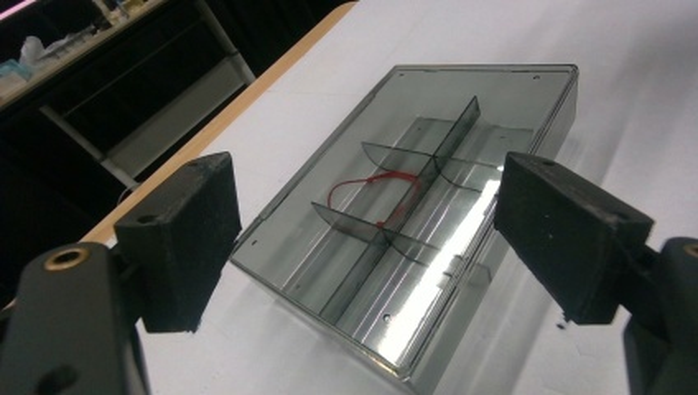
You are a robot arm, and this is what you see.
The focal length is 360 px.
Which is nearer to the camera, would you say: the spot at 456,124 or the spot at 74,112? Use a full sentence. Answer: Of the two, the spot at 456,124 and the spot at 74,112, the one nearest the camera is the spot at 456,124.
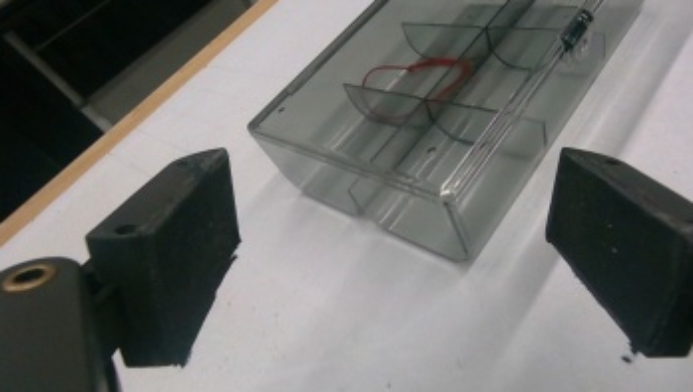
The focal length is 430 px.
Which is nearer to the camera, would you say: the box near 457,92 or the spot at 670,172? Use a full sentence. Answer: Of the two, the box near 457,92 and the spot at 670,172, the one nearest the camera is the spot at 670,172.
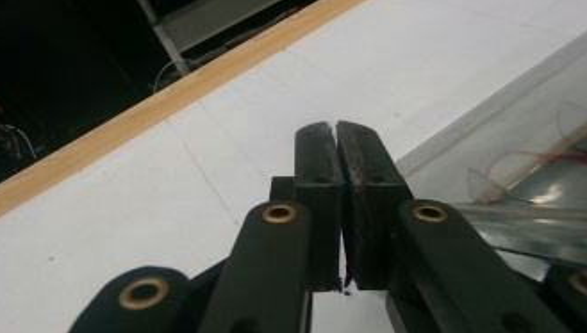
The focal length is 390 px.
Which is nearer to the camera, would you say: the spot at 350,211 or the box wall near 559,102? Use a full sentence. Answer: Of the two, the spot at 350,211 and the box wall near 559,102, the one nearest the camera is the spot at 350,211.
